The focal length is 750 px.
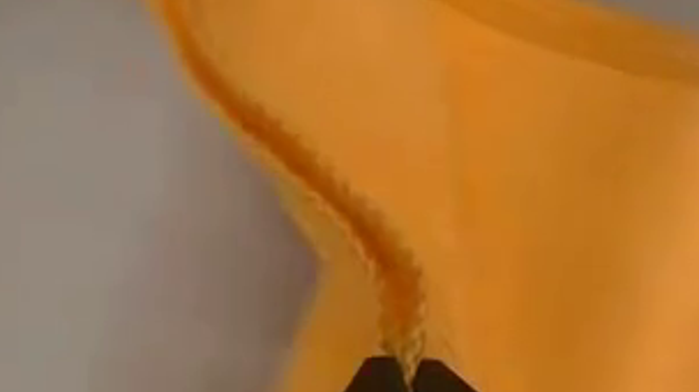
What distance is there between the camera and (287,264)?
17.4 cm

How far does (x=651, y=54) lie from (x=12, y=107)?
0.151 m

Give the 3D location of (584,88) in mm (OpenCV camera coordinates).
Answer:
(55, -25, 176)

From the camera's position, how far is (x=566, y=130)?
0.174 metres

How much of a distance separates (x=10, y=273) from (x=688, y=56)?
0.543ft

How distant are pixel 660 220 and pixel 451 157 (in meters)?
0.050

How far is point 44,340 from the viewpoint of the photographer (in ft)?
0.562

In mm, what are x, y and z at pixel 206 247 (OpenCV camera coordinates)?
(-33, 12, 175)

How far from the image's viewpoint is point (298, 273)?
17.3 centimetres

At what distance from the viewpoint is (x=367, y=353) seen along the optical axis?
0.167m

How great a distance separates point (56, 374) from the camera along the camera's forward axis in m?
0.170

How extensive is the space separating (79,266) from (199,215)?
1.19 inches

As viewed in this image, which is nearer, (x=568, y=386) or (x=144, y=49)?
(x=568, y=386)

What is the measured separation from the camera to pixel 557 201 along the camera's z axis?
0.560ft

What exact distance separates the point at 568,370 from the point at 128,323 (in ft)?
0.330

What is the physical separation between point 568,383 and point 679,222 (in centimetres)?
4.4

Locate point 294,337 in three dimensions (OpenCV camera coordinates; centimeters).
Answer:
(-1.3, 3.3, 17.1)

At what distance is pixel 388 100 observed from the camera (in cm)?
16.8

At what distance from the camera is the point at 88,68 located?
18.2 centimetres
